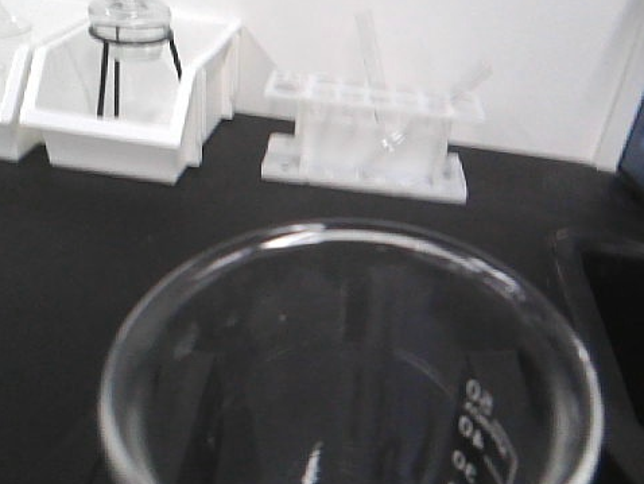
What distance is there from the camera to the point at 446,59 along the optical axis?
0.769 m

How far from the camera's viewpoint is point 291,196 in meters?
0.656

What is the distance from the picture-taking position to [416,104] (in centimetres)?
65.9

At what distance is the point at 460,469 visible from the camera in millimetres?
114

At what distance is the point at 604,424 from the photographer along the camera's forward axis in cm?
9.0

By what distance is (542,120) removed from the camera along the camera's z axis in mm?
796

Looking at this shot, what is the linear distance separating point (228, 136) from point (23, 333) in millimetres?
362

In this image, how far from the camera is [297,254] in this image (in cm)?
12.0

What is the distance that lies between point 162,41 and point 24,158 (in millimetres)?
182

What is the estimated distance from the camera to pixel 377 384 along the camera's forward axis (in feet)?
0.405

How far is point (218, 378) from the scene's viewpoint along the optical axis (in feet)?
0.371

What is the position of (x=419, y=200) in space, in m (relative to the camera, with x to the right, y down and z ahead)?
(0.100, -0.043, 0.675)

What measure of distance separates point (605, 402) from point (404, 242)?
37.3cm

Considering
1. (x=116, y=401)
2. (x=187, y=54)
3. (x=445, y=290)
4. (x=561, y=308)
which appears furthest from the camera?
(x=187, y=54)

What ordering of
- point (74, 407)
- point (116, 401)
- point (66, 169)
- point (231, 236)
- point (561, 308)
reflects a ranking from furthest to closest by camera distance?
point (66, 169) > point (231, 236) > point (561, 308) > point (74, 407) > point (116, 401)

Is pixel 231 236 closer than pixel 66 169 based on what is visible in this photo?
Yes

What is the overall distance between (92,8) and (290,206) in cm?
27.2

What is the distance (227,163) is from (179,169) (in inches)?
2.27

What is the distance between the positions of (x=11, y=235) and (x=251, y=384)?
509mm

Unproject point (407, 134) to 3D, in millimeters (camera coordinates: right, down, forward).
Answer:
(88, -112, 683)

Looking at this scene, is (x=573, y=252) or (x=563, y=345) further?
(x=573, y=252)

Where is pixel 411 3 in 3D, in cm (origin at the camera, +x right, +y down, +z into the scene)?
(10.0, -26.8, 73.9)
